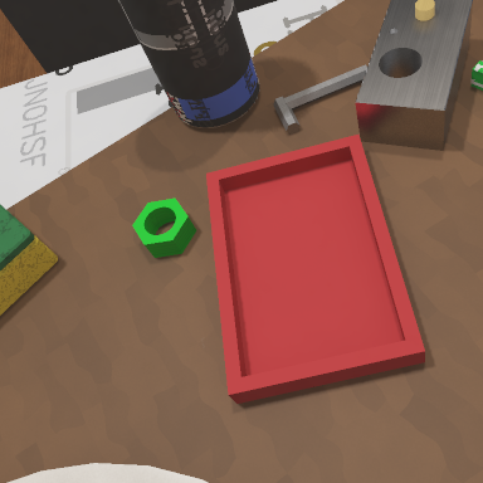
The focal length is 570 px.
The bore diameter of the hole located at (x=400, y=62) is 2.2 centimeters.
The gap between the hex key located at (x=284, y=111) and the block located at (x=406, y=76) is 0.5 centimeters.
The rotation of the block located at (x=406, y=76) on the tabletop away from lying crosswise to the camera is 69°.
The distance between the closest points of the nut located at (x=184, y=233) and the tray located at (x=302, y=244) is 1.1 centimeters.
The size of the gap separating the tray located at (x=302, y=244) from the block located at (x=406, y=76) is 0.6 centimeters.
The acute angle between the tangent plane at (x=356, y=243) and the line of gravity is 90°.
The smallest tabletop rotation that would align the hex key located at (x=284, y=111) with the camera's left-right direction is 17°.
